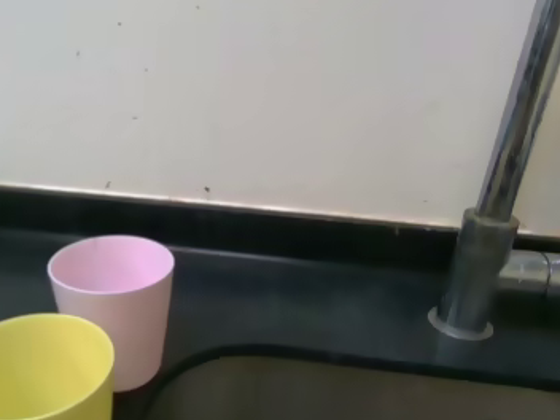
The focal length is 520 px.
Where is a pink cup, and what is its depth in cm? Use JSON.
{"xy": [112, 271], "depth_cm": 35.8}
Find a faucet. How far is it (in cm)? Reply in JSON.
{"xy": [490, 268], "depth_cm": 37.5}
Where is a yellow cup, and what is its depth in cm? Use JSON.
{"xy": [26, 374], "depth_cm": 27.1}
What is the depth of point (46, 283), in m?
0.457
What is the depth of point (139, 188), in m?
0.511
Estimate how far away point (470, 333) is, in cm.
40.2
